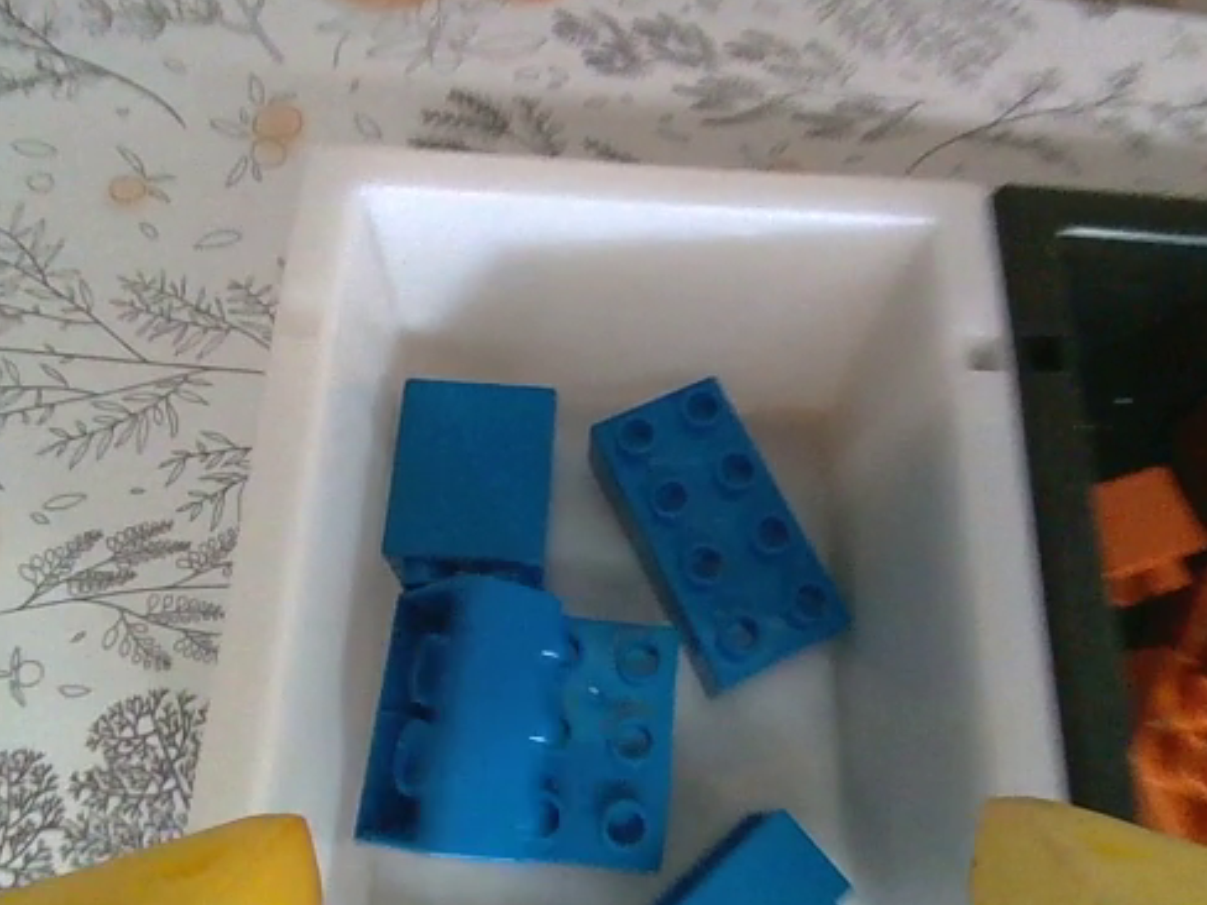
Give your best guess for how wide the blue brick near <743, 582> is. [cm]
That'd be about 3.3 cm.
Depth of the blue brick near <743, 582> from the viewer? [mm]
Roughly 202 mm.
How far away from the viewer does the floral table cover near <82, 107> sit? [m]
It's about 0.259 m away.
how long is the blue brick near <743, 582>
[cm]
Somewhere around 6.1 cm.
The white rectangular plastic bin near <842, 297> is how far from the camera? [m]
Approximately 0.188 m.
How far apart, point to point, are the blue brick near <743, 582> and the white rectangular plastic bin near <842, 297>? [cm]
Just about 6.1 cm.
